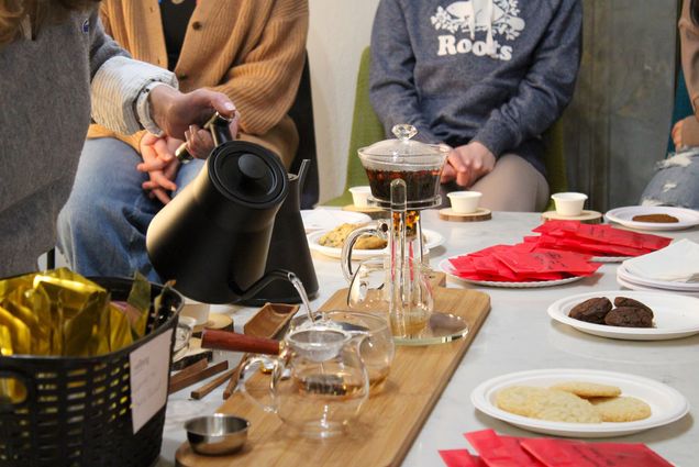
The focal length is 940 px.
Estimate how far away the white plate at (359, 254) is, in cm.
176.0
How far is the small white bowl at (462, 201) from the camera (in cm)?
208.8
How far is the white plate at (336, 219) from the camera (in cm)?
205.1
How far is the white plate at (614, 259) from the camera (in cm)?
164.4
